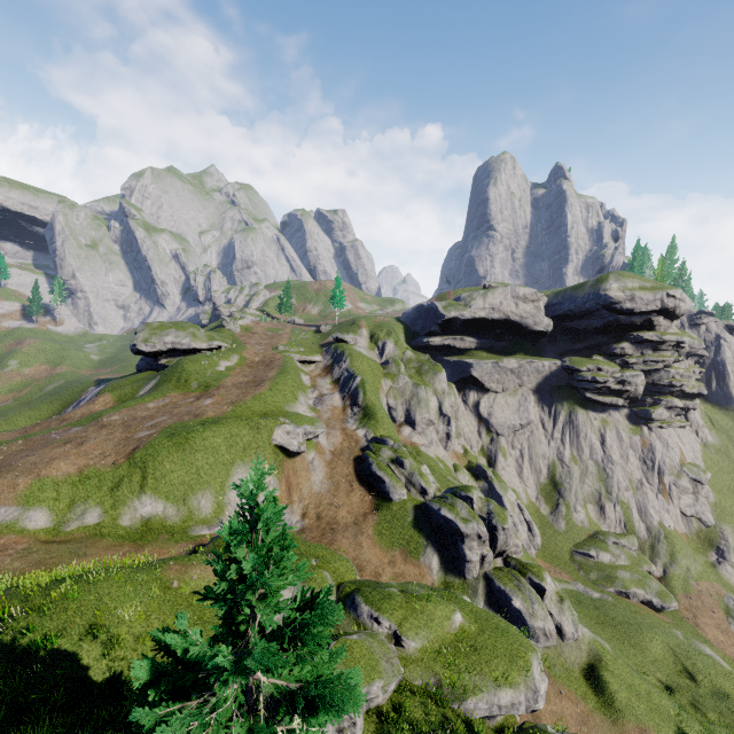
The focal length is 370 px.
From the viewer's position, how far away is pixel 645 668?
115 feet

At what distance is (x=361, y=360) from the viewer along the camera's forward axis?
5572cm

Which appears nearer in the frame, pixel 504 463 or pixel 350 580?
pixel 350 580

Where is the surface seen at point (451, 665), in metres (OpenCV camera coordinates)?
(3.71, 13.16, 16.17)

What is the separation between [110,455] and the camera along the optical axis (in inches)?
1202

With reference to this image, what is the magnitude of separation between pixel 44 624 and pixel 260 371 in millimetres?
36011

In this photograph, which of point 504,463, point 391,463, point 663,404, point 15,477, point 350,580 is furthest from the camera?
point 663,404

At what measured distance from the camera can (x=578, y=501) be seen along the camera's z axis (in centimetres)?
5662

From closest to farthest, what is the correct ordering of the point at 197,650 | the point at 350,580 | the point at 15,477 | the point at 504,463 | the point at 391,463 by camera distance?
the point at 197,650
the point at 350,580
the point at 15,477
the point at 391,463
the point at 504,463

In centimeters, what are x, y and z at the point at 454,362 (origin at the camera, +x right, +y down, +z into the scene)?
(1579, -72, 6606)

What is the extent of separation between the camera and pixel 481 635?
17.9m

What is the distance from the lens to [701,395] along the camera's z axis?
64125mm

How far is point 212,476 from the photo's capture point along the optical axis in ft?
101

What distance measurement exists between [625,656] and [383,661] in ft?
108

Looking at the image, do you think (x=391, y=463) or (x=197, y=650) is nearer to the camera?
(x=197, y=650)

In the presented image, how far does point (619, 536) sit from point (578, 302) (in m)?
37.4

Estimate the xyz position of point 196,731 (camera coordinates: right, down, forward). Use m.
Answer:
(-2.92, 6.25, 6.30)

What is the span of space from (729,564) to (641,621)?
81.8ft

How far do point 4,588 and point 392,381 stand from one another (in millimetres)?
47357

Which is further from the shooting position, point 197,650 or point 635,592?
point 635,592

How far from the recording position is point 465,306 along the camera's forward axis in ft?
218

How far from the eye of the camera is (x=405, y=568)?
29578mm

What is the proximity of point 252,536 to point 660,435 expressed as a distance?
249 ft
